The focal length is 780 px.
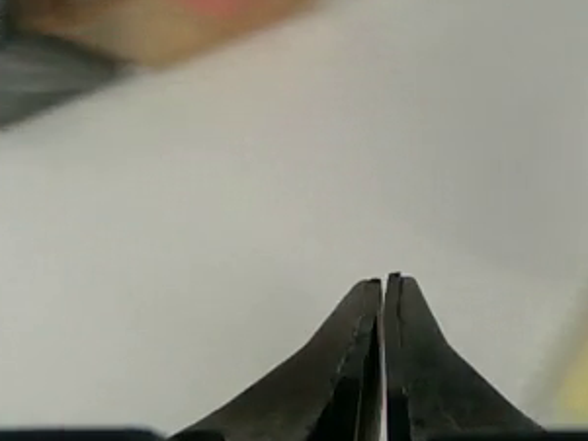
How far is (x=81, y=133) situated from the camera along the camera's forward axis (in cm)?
32.8

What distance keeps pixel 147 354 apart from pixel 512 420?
0.788ft

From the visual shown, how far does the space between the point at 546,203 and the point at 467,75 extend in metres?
0.054

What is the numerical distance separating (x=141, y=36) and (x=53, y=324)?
12.1cm

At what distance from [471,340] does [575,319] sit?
0.116 feet

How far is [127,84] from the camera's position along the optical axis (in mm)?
322

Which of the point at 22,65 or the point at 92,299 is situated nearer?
the point at 22,65

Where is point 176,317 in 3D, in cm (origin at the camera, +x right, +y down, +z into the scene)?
(-4.3, 3.6, 30.2)

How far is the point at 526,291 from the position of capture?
0.251 m

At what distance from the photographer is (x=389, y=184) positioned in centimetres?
27.4

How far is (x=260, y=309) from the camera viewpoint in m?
0.289

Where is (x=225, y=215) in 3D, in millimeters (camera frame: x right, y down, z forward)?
(-25, -2, 299)

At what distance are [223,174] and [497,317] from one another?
0.116m

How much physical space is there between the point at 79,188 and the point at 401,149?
0.135m

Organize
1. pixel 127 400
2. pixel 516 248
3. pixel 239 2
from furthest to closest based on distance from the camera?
pixel 127 400, pixel 239 2, pixel 516 248

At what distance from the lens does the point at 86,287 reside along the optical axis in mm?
319

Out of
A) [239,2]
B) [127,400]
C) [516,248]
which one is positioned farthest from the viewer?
[127,400]

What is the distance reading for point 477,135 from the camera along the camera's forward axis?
10.37 inches

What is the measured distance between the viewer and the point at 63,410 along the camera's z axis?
1.039 ft

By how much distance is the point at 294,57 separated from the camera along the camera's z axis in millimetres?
295

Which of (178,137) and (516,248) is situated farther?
(178,137)

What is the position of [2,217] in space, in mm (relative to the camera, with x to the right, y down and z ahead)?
(-118, -2, 339)
